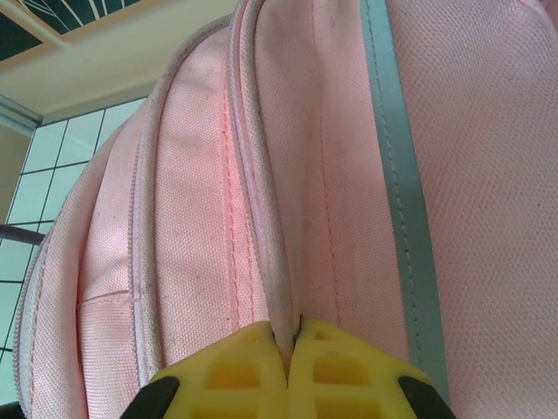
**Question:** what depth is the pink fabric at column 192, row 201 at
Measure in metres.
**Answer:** Depth: 0.113 metres.

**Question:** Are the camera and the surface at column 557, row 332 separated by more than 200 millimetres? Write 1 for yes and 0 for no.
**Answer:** 0

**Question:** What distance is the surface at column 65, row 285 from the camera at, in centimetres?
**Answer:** 12.7 centimetres, roughly.

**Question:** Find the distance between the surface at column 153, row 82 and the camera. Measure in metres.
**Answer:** 0.556 metres.

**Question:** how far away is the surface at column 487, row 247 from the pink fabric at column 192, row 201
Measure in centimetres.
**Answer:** 9.2 centimetres or so.

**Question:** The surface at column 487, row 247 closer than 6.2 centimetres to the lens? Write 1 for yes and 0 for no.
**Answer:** 0

